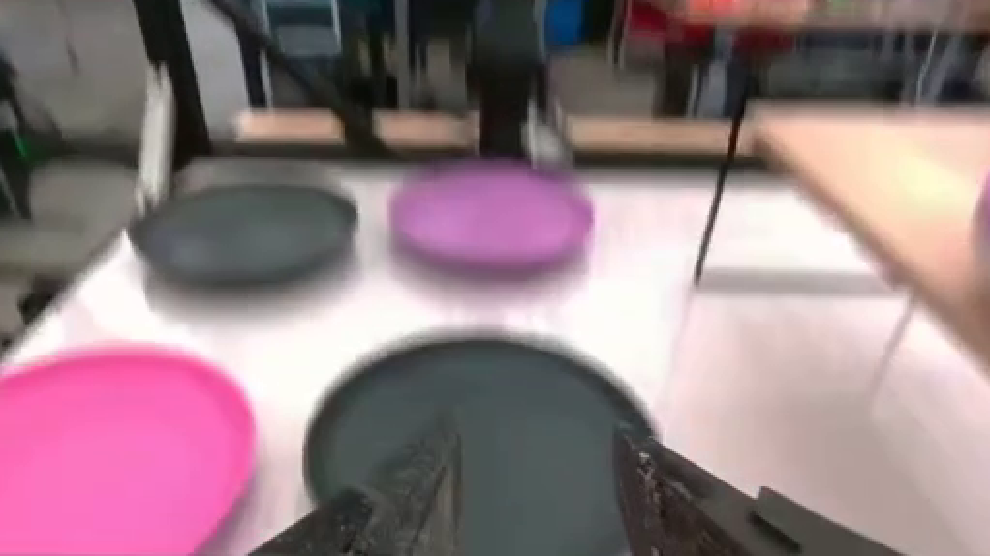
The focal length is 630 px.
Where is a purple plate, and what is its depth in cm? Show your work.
Location: (493, 216)
Edges: (392, 217), (591, 217)
Size in pixels = 591 - 392 = 199 px
Physical size: about 18.5 cm
Depth = focal length * physical size / size in pixels = 630 * 18.5 / 199 = 58.6 cm
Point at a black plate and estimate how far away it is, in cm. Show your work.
Location: (247, 233)
Edges: (130, 234), (353, 234)
Size in pixels = 353 - 130 = 223 px
Physical size: about 18.6 cm
Depth = focal length * physical size / size in pixels = 630 * 18.6 / 223 = 52.5 cm
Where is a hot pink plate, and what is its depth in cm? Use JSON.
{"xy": [84, 458], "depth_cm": 35.0}
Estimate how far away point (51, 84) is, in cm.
323.6
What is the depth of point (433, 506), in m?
0.074
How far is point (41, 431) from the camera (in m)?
0.359
